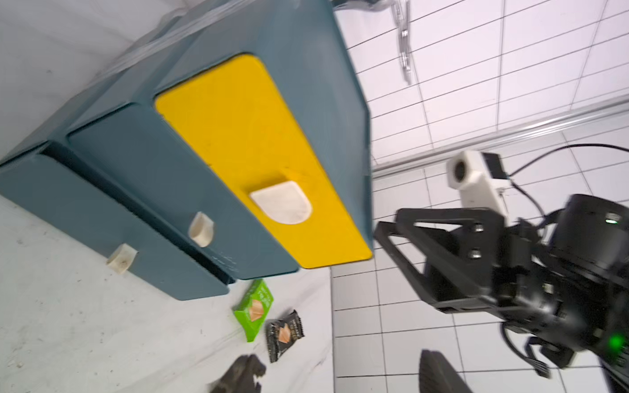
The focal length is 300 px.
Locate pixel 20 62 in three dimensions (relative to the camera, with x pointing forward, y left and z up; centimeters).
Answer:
(26.1, 24.5, 10.5)

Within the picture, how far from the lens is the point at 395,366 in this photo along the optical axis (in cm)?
66.6

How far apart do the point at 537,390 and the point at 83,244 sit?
746 mm

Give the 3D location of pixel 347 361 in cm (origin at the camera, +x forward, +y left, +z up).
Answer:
(71.0, -8.0, -36.5)

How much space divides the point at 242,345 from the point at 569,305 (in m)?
0.377

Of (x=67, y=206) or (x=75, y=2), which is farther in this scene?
(x=75, y=2)

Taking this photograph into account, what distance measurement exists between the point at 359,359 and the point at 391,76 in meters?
0.599

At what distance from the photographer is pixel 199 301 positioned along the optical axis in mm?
375

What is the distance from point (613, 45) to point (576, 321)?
63.5 centimetres

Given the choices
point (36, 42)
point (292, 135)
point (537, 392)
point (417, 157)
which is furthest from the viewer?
point (417, 157)

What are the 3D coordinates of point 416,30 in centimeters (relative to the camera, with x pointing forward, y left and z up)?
(53.3, -18.6, 28.2)

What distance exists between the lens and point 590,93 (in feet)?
2.112

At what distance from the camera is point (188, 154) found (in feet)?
0.607

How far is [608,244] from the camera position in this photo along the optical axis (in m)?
0.206

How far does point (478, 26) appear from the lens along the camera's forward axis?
1.725 feet

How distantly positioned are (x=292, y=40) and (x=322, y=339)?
2.037ft

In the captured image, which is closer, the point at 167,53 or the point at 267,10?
the point at 267,10

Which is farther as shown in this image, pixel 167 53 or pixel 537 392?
pixel 537 392

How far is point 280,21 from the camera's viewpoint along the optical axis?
170 millimetres

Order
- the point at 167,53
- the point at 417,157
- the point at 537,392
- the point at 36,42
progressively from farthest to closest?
the point at 417,157 > the point at 537,392 > the point at 36,42 > the point at 167,53

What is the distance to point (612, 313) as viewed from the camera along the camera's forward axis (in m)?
0.207

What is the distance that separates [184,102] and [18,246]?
18.7 centimetres

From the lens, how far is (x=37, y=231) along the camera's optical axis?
24.5 cm
